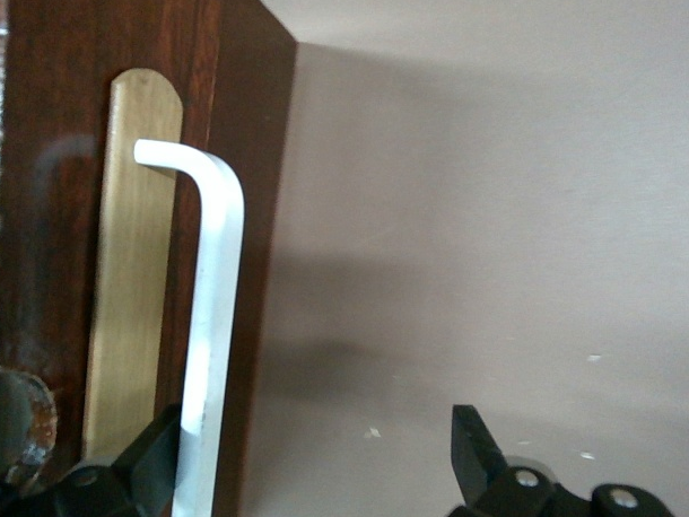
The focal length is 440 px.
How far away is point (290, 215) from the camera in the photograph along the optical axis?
279 millimetres

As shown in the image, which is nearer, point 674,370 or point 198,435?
point 198,435

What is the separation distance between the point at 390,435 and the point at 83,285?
0.656 feet

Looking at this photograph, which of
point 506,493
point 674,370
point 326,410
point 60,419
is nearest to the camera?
point 506,493

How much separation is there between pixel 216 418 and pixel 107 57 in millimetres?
112

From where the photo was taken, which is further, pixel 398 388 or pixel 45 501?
pixel 398 388

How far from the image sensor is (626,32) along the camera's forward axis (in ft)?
0.72

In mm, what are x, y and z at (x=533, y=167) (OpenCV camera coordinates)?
(102, -49, 235)

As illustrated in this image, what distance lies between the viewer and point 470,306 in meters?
0.25

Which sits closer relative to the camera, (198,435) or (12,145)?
(12,145)

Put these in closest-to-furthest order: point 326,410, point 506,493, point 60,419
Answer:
point 506,493
point 60,419
point 326,410

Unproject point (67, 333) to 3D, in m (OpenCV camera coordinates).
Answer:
(-0.080, 0.022, 0.127)

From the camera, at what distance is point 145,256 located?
14.4cm

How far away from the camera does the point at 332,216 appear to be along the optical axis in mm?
270

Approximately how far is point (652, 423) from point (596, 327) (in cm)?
5.6

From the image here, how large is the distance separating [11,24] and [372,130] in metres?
0.18

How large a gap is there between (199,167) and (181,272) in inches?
1.88

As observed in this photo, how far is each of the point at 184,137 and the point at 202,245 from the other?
63 millimetres

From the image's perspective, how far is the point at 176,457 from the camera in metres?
0.14

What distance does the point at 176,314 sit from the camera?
0.526 feet

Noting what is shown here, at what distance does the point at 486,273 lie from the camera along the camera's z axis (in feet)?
0.80

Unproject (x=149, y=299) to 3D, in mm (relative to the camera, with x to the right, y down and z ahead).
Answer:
(-66, 14, 148)

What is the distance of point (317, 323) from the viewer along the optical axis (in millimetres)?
277
